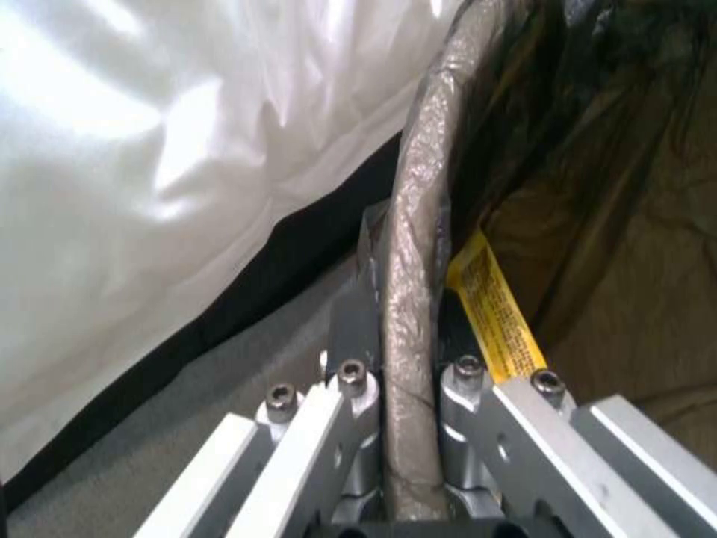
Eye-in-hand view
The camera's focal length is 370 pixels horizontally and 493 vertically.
Work out how far the surface at (x=327, y=469) is from the camera's viewpoint. Use centimetres.
Answer:
That's 8.2 cm.
What's the range from the camera to the surface at (x=600, y=102)? Use centimetres.
Answer:
About 18.5 cm from the camera.
How far does the surface at (x=102, y=250) lie from the point of view of this shot? Use centimetres.
Answer:
19.1 cm.
Distance, the surface at (x=485, y=263) to the surface at (x=93, y=163)? Use centimetres.
Answer:
Roughly 20.7 cm.
Is the surface at (x=478, y=487) less than 21 cm away from where the picture was taken? (yes/no)
Answer:
yes
Estimate depth: the surface at (x=485, y=263). Use centimetres.
Answer:
Close to 20.5 cm.
how far between the surface at (x=102, y=250) and the surface at (x=600, y=102)
Use centimetres.
Answer:
Around 27.1 cm, point to point.
What depth would a depth sensor at the camera report for the surface at (x=93, y=163)? Use centimetres.
Answer:
About 17.3 cm.
